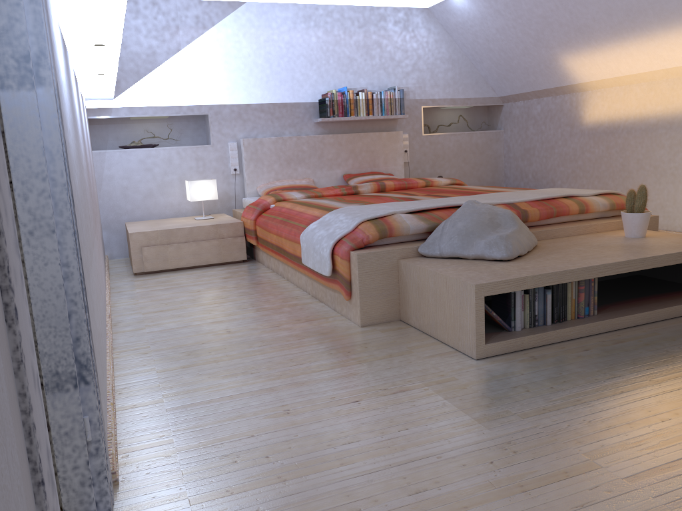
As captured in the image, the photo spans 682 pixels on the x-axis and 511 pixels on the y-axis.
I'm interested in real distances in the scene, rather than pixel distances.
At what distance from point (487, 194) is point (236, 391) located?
225 centimetres

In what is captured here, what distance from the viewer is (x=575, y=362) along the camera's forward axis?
2.23m

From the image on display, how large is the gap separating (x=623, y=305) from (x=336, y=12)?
4101mm

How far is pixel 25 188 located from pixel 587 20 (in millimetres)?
4634

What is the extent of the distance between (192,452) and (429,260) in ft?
4.82

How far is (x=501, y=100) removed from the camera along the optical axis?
6458 millimetres

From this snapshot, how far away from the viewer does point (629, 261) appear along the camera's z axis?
2537 millimetres

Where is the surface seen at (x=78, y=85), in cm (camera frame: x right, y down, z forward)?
(-155, -101, 350)

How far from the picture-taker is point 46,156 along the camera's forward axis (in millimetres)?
1285

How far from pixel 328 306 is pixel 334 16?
3534 mm

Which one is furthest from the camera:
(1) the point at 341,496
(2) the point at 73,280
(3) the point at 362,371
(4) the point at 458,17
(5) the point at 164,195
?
(4) the point at 458,17

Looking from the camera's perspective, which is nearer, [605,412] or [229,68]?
[605,412]

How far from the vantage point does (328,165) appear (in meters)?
5.74

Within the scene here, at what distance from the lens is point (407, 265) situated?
2759 mm

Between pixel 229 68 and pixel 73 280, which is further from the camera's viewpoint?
pixel 229 68

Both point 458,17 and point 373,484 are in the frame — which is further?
point 458,17

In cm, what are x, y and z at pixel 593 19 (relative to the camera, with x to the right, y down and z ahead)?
(197, -185, 463)

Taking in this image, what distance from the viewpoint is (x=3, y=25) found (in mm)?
1211

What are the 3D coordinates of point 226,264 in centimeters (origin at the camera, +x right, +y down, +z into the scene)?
(-90, 7, 467)

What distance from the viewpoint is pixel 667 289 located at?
2.97 meters

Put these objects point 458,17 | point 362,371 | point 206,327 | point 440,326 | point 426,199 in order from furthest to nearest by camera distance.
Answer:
point 458,17 > point 426,199 > point 206,327 > point 440,326 > point 362,371

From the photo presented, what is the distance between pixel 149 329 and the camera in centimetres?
299

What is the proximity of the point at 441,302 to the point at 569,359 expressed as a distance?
21.7 inches
